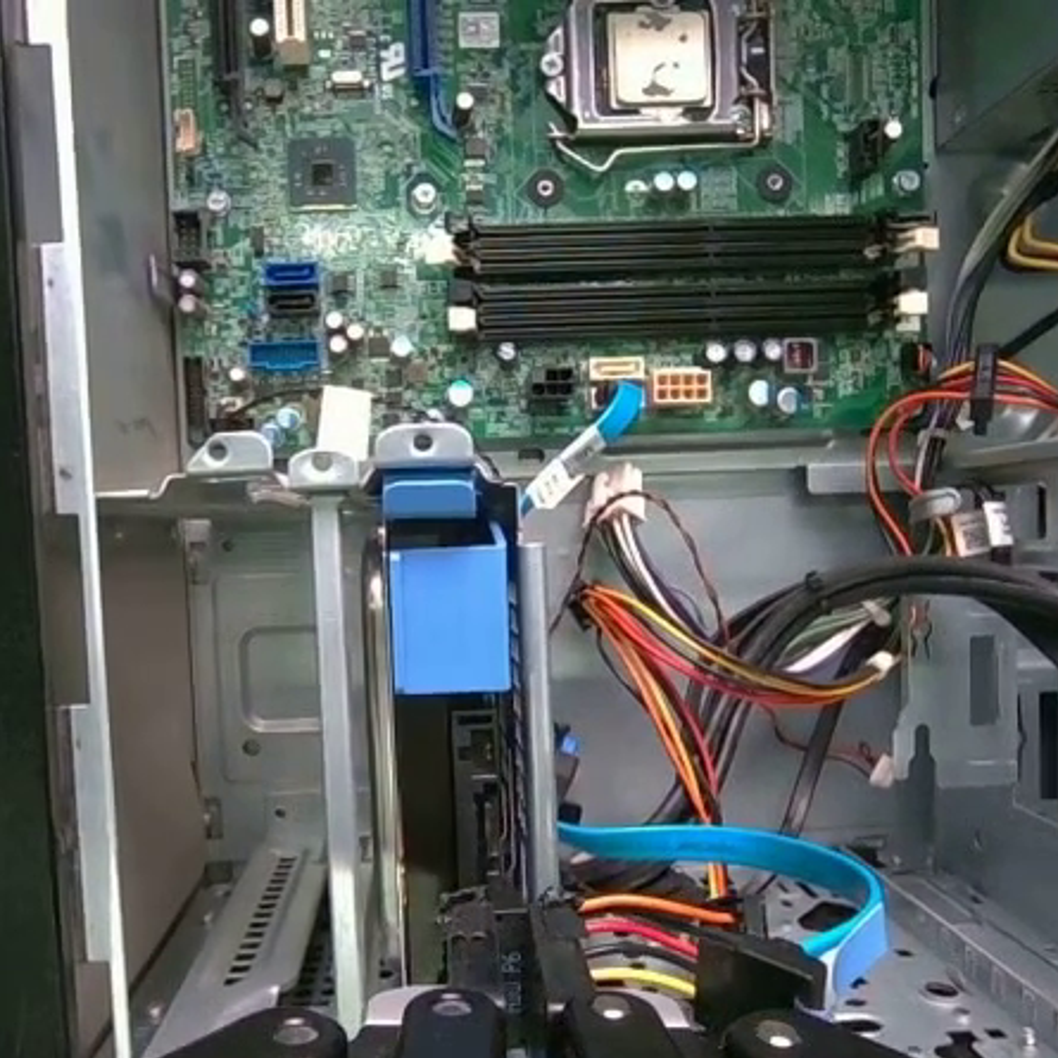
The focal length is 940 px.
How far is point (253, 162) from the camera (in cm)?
30.5
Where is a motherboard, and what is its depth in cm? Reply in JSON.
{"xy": [469, 212], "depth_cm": 30.7}
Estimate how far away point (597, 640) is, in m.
0.302
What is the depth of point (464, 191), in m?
0.307
